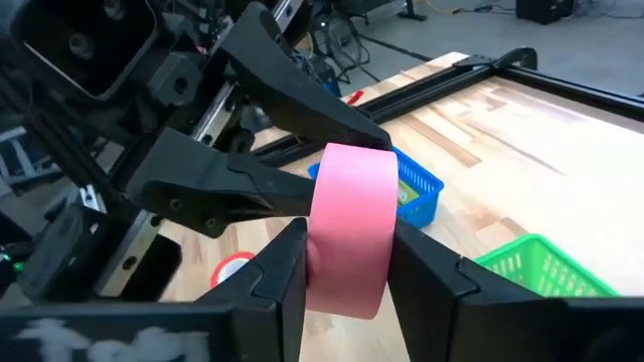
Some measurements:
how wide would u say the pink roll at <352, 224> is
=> Close to 23 millimetres.
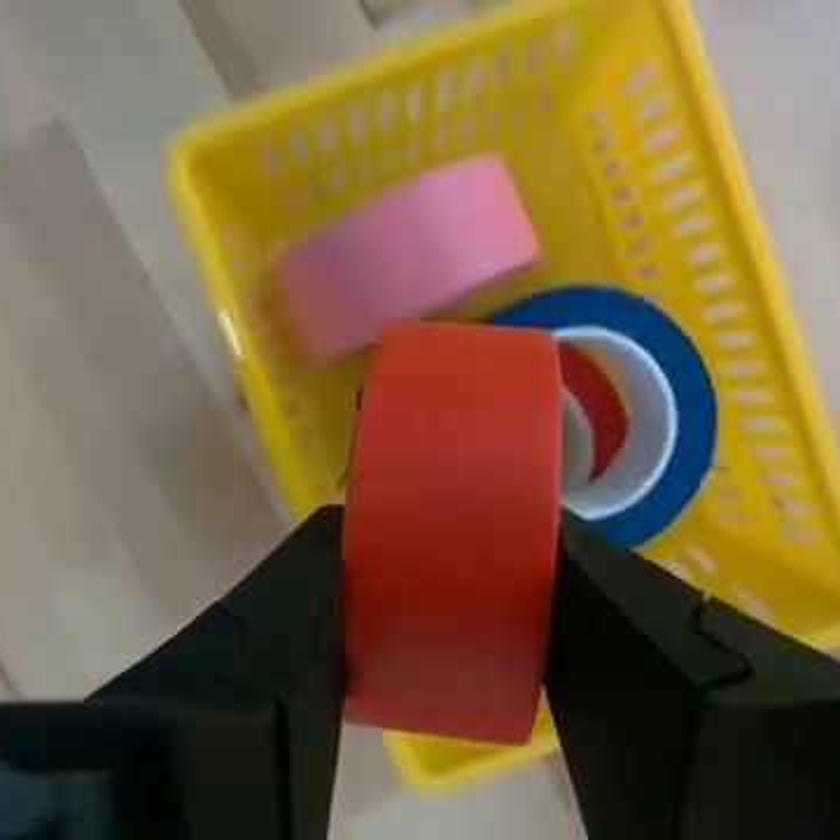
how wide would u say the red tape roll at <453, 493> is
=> Close to 24 millimetres.
